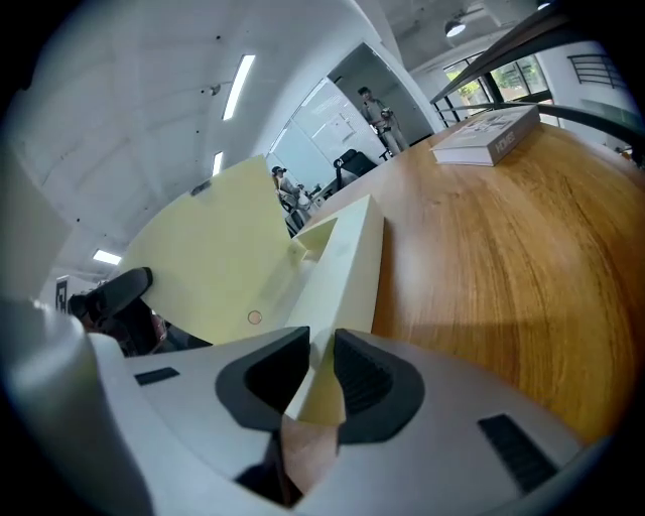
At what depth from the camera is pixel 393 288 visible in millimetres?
171

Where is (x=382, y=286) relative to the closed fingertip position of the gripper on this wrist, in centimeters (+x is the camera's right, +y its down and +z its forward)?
(8.3, -1.0, 8.0)

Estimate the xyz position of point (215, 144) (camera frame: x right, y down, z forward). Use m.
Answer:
(-2.683, -2.683, 2.791)

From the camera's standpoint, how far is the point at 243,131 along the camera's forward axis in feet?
9.78

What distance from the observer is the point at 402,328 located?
130 millimetres

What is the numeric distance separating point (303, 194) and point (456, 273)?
103.16 inches

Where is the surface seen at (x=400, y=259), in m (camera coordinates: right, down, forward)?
(0.105, 0.009, 0.195)

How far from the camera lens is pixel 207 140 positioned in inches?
97.52

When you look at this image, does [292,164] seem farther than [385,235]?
Yes

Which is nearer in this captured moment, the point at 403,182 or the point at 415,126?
the point at 403,182

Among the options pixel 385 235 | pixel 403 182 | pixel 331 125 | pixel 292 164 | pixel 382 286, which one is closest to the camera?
pixel 382 286

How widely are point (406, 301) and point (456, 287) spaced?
0.05 meters

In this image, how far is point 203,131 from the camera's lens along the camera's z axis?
217.5 cm

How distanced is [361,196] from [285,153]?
136.41 inches

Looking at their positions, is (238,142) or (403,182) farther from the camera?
(238,142)

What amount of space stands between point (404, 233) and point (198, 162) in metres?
4.89

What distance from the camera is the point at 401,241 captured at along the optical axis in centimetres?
21.7

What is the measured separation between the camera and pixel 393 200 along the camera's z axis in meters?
0.33

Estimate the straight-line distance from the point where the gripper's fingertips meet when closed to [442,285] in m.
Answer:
0.13

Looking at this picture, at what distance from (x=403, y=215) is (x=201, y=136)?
4242 mm

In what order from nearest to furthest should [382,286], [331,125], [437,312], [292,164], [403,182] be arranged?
[437,312], [382,286], [403,182], [331,125], [292,164]

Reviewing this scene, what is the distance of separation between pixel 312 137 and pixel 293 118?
0.57 metres

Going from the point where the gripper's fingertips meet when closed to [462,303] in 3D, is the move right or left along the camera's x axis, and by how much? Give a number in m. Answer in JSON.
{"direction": "right", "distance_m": 0.128}

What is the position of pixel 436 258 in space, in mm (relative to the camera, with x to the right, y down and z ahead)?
(131, 6, 152)

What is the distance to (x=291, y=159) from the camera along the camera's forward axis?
3.16m

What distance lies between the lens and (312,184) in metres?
3.44
